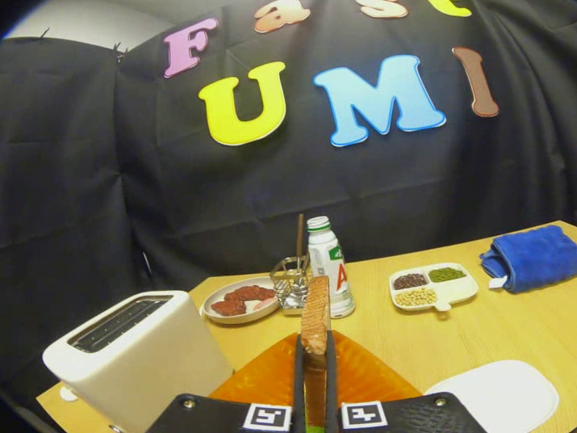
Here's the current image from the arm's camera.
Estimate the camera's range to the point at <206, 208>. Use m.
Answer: 0.830 meters or so.
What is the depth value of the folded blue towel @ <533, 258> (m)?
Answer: Roughly 0.299 meters from the viewpoint.
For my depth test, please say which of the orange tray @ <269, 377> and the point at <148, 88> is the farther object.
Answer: I think the point at <148, 88>.
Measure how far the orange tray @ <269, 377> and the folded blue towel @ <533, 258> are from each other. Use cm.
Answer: Approximately 48.9 centimeters.
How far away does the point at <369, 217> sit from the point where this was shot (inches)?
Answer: I'd estimate 28.0 inches.
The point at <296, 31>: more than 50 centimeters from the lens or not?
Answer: yes
